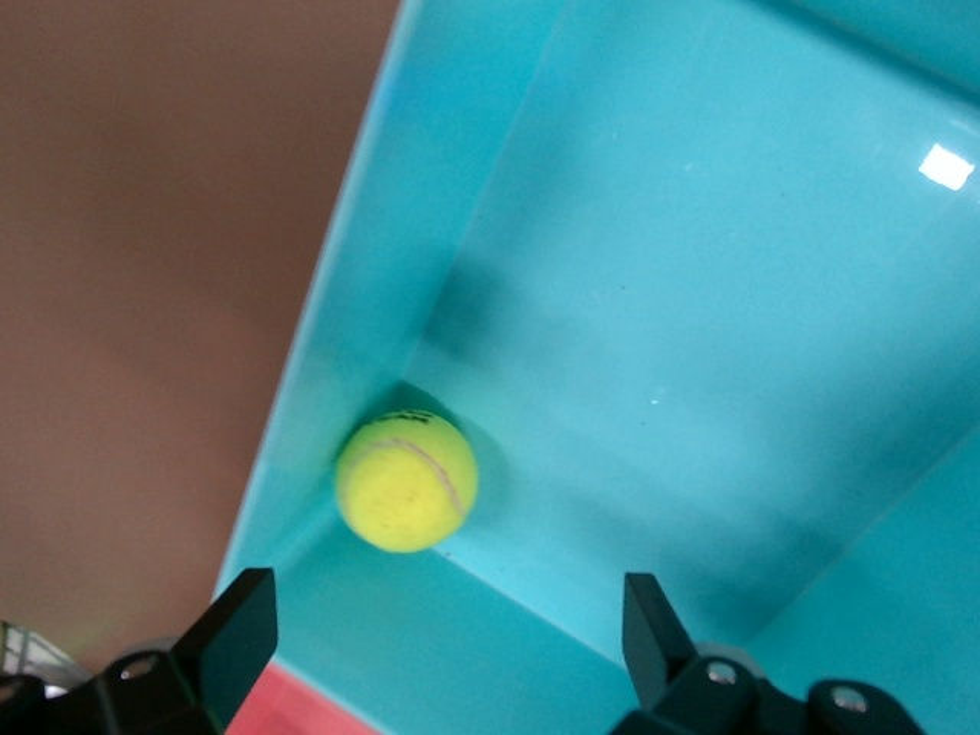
How far sideways must you move the gripper to be aligned with the ball located at x=406, y=483?

Left: 2.7 cm

how much further forward from the fingertips to the ball located at x=406, y=483

9.9 cm

